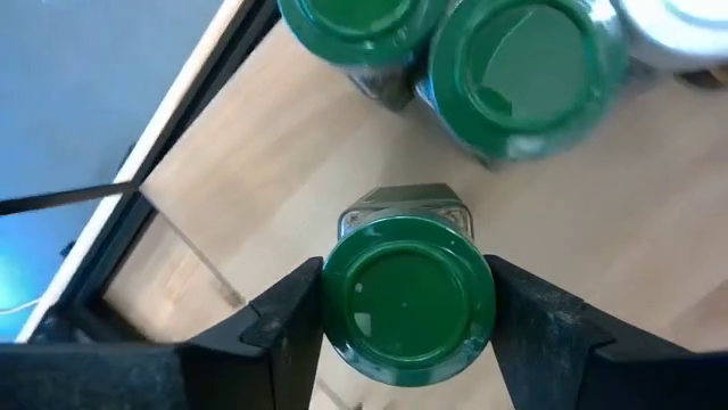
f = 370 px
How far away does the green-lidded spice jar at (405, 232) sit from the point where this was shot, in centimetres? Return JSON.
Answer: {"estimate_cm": 8.4}
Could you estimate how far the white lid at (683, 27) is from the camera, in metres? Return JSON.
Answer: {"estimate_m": 0.080}
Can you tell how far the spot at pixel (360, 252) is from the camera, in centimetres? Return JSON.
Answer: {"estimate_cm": 8.6}
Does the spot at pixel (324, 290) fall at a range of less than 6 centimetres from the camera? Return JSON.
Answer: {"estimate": false}
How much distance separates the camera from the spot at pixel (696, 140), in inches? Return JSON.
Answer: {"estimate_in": 8.4}
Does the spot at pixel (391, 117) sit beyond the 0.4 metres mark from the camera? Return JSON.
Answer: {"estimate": false}
